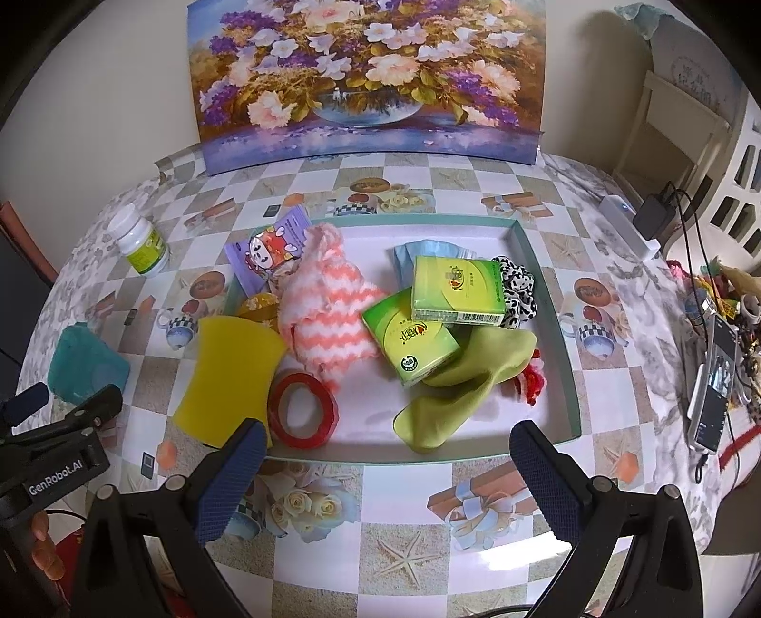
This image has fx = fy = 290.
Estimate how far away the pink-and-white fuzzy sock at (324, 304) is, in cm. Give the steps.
Real span ≈ 8.6 cm
Edges: (297, 267), (365, 359)
Apparent span = √((365 - 297)² + (359 - 267)²) = 114 px
Distance from the camera = focal length × real span / apparent span = 290 × 8.6 / 114 = 21.9 cm
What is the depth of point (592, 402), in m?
0.21
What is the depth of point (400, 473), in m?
0.20
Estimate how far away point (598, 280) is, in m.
0.28
